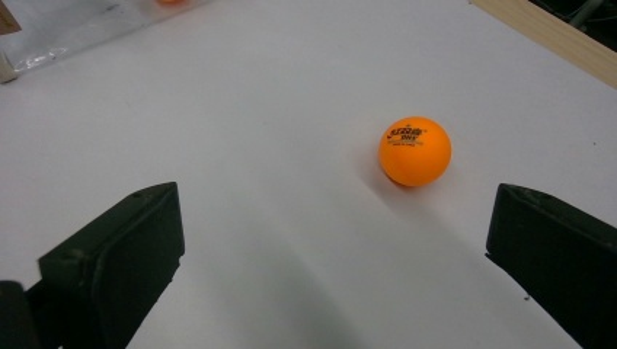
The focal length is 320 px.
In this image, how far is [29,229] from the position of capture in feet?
0.53

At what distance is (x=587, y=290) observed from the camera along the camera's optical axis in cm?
6.4

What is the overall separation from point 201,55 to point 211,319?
0.588 feet

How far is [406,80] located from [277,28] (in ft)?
0.36

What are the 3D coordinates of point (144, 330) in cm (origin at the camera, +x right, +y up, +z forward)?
(-7.5, -7.2, 14.4)

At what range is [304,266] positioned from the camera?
0.537ft

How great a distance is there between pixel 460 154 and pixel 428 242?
6.7 cm

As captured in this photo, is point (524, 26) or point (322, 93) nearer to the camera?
point (322, 93)

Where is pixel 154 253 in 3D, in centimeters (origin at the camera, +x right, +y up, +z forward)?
(-3.5, -1.8, 7.1)

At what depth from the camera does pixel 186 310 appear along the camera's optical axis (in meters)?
0.15

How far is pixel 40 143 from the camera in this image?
18.6 cm

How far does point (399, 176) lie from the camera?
175 mm

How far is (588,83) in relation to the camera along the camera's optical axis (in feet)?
0.81

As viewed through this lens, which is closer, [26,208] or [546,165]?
[26,208]

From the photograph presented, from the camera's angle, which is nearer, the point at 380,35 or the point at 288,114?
the point at 288,114

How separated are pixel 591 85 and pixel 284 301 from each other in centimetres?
28.5

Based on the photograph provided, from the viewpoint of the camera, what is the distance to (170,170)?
7.25 inches
